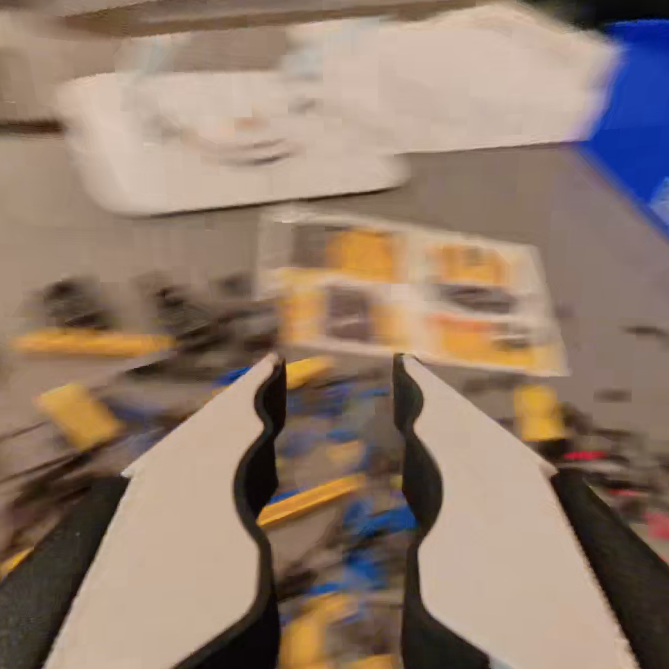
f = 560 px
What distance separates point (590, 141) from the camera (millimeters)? 552mm
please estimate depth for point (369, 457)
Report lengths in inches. 11in
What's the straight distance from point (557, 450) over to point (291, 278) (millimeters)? 198mm
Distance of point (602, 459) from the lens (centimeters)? 32cm
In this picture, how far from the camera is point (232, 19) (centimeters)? 30cm
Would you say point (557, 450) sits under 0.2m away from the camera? no
